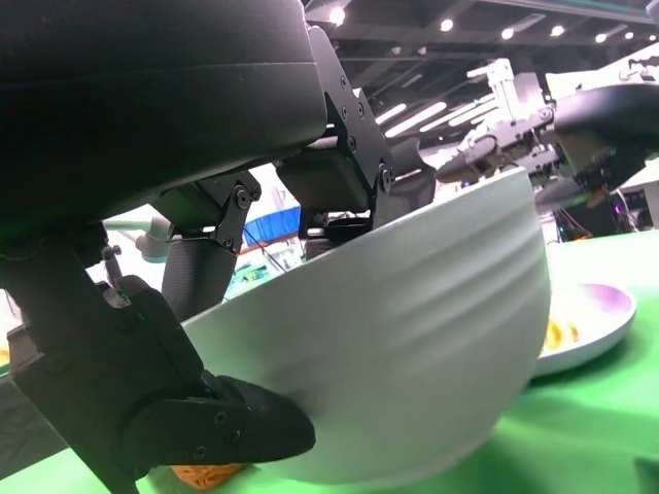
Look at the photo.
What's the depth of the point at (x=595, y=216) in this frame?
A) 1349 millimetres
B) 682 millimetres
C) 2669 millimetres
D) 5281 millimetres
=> C) 2669 millimetres
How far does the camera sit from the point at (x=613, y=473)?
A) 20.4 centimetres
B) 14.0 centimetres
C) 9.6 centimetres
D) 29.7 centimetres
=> A) 20.4 centimetres
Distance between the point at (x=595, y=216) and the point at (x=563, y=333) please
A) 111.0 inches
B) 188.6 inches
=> A) 111.0 inches
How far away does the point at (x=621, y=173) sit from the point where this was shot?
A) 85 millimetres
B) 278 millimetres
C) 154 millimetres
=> B) 278 millimetres
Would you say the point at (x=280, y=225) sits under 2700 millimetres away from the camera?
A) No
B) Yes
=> B) Yes
